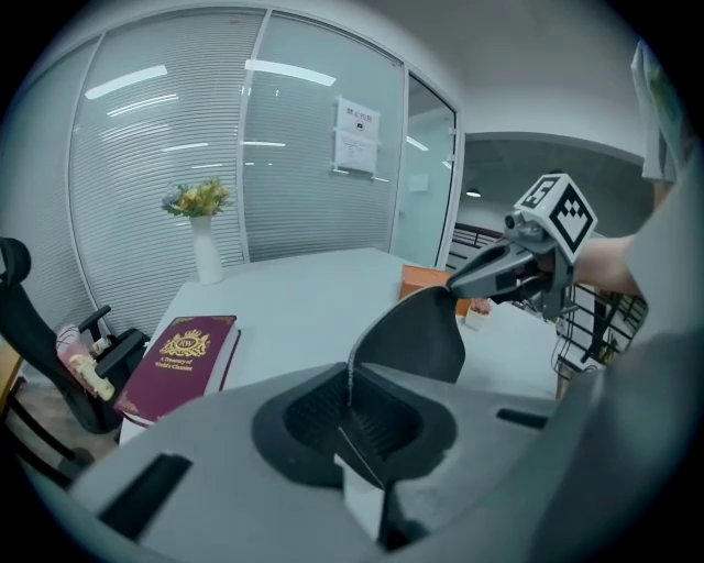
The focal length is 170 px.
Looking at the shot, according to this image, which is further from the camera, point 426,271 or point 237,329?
point 426,271

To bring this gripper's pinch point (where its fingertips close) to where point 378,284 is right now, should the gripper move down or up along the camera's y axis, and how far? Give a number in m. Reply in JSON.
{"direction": "up", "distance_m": 0.044}

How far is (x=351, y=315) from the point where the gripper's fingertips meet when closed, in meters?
0.289

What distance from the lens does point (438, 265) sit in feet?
6.667

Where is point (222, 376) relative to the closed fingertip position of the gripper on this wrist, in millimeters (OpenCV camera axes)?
(-211, 98, 95)

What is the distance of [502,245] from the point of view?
170 millimetres

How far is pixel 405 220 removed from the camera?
2263mm

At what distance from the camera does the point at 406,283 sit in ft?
1.386

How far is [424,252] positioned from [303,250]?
1.721m

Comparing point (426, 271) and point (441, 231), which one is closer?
point (426, 271)

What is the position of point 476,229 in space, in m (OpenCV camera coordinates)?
(1.637, -0.678, 1.788)

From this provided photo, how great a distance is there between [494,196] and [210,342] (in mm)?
5815

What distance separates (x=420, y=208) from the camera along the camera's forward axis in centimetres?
202.8

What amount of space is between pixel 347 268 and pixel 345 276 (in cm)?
8.3

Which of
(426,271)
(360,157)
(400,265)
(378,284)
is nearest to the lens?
(426,271)

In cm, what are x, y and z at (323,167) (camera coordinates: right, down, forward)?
(-15.7, -69.2, 88.4)

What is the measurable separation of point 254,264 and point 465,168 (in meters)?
5.781

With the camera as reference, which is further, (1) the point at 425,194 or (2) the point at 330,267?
(1) the point at 425,194

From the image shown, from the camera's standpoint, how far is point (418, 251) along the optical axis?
2.192 meters

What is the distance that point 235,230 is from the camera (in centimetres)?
75.8

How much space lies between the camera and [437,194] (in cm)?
180.4

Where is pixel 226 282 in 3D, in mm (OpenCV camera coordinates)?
(-443, 1, 514)

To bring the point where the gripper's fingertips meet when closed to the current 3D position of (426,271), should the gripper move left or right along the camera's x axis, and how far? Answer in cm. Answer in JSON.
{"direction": "right", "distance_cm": 23.8}

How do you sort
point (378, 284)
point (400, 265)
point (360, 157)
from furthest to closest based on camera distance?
point (360, 157)
point (400, 265)
point (378, 284)

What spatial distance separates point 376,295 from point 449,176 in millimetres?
2052

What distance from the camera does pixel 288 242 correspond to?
956mm

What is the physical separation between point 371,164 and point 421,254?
1489 millimetres
